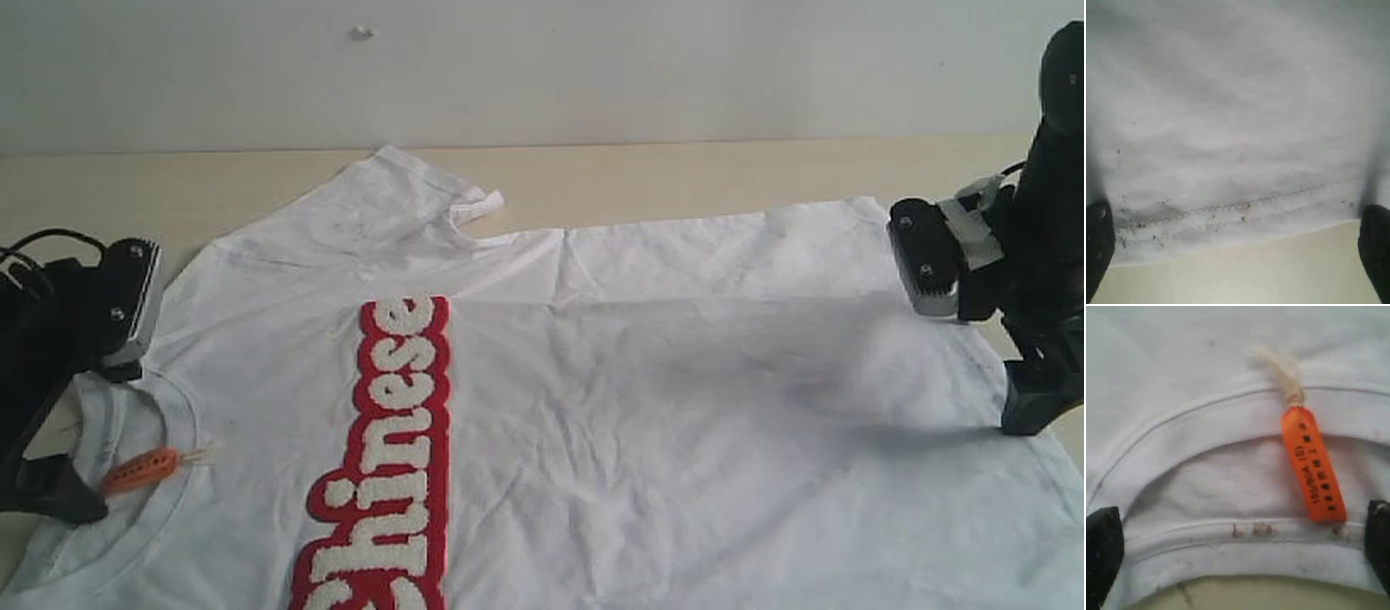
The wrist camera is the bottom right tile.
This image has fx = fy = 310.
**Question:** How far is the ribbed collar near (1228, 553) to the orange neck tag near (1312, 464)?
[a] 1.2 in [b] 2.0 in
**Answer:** b

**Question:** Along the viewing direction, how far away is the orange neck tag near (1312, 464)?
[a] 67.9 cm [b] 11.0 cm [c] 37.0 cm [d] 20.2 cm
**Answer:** b

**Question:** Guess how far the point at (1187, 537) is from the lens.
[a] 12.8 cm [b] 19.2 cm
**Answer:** a

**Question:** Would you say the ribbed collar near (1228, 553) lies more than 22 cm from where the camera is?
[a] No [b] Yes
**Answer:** a

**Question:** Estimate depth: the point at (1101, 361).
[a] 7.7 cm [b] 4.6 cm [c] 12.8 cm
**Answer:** c

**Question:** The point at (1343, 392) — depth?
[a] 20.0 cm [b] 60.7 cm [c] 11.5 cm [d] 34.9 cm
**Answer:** c

